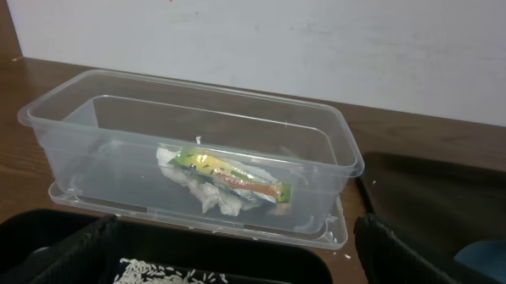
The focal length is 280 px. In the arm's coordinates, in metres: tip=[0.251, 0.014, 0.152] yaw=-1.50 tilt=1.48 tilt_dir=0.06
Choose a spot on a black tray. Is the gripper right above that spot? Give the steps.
Black tray: at (438, 199)
Going straight down, the gripper lands: below the image
Gap right in the image ~ 0.295 m
Gap up in the image ~ 0.208 m
Image right, in the arm's axes = (cos(yaw), sin(yaw)) = (cos(-1.50), sin(-1.50)) = (0.071, -0.997)
Image up, in the arm's axes = (-sin(yaw), cos(yaw)) = (0.997, 0.071)
Move = gap right * image right + gap up * image up = 0.295 * (0.071, -0.997) + 0.208 * (0.997, 0.071) = (0.228, -0.279) m
New position = tip + move = (0.251, 0.014) + (0.228, -0.279) = (0.479, -0.265) m
Length of the move = sqrt(0.228**2 + (-0.279)**2) = 0.360 m
Lined up (within 0.02 m)? 0.360 >= 0.02, so no
